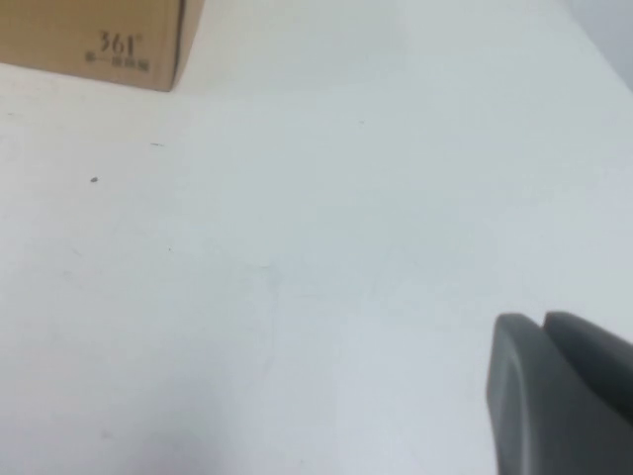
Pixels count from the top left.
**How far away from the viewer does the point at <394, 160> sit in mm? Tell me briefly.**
That's 386 mm.

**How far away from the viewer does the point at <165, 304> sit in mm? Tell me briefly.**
That's 263 mm.

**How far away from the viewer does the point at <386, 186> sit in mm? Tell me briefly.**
That's 364 mm.

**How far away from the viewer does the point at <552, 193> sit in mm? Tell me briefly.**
That's 399 mm.

